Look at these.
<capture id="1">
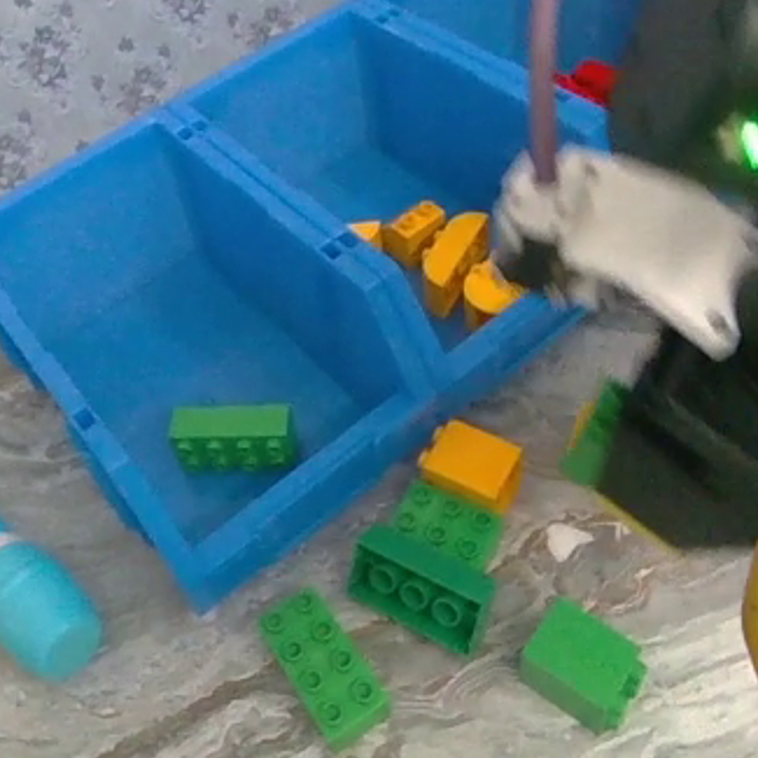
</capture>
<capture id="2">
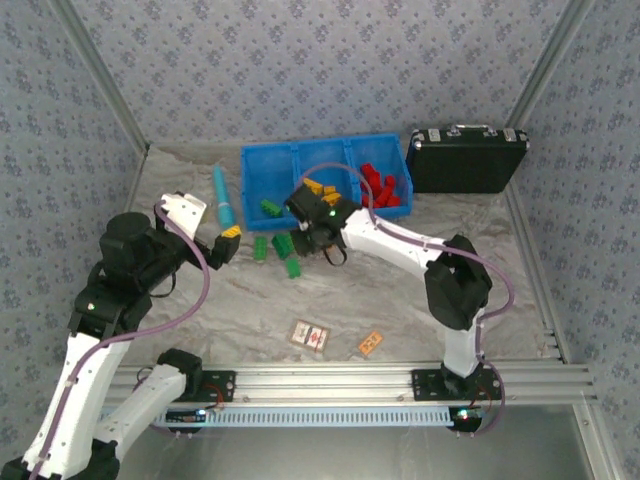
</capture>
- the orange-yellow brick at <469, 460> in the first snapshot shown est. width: 4.4 centimeters.
